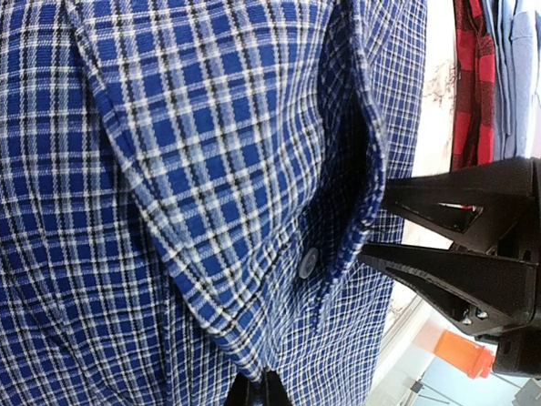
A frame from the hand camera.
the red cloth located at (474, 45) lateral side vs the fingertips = Right.
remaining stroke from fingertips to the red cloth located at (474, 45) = 0.16 m.
